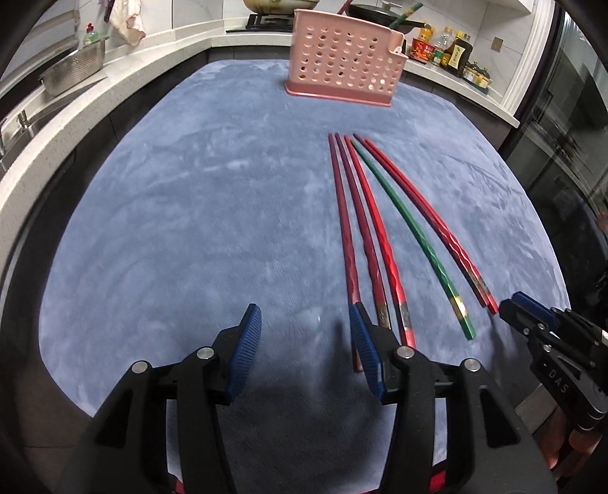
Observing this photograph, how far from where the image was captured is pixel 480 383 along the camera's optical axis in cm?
5.3

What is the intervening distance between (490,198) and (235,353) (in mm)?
350

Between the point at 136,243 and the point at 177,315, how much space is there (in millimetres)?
73

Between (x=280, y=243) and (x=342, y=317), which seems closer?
(x=342, y=317)

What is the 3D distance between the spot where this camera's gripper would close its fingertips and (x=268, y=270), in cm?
3.9

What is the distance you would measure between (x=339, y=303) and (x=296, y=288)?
0.030m

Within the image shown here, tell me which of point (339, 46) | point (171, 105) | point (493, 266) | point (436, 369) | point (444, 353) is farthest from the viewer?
point (171, 105)

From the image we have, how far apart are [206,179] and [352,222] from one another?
0.135 metres

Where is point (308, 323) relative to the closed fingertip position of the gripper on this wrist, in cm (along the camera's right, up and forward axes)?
(0.3, -1.3, 1.0)

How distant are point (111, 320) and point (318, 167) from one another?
223 mm

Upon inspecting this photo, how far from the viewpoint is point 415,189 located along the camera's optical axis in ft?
0.711

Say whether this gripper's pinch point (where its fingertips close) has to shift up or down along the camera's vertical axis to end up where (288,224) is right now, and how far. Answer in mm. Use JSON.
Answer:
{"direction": "up", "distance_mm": 52}

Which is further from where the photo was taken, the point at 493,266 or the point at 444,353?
the point at 493,266

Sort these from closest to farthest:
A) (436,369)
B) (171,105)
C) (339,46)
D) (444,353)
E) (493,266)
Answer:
(436,369) < (444,353) < (493,266) < (339,46) < (171,105)

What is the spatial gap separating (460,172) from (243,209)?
29.1 cm

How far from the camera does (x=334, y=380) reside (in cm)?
12.4

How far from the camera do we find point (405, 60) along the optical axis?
26.0 cm

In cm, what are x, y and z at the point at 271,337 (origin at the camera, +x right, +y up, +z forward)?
(-2.0, -5.5, 13.3)

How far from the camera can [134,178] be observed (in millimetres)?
186

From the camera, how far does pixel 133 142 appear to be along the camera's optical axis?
0.716ft

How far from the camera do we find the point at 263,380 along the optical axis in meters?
0.119

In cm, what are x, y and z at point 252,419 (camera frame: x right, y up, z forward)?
(-3.0, -10.0, 10.6)

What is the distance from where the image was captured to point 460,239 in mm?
196

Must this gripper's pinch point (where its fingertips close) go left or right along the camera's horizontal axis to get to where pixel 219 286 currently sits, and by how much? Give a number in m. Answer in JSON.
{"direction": "left", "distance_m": 0.055}

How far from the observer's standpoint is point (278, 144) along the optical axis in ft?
0.757

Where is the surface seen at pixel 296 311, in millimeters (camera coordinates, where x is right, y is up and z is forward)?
(-5, -41, 144)

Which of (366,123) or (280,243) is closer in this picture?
(280,243)
